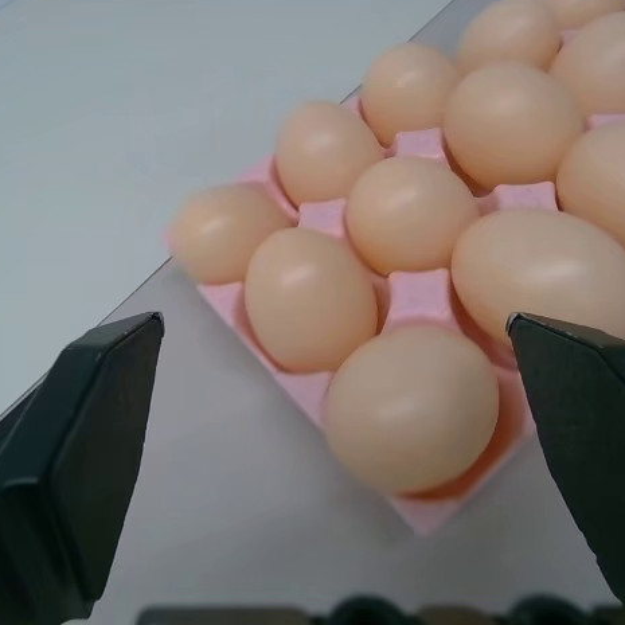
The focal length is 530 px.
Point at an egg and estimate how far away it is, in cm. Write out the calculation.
Pixel: (411, 406)
Opposite edges: (328, 439), (495, 379)
Span in the image = sqrt((495 - 328)**2 + (439 - 379)**2) = 177 px
True span ~ 4.6 cm
Distance from the camera = focal length * true span / span in the image = 530 * 4.6 / 177 = 13.8 cm
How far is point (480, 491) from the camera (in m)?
0.146
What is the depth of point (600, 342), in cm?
8.0
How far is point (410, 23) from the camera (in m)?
0.314
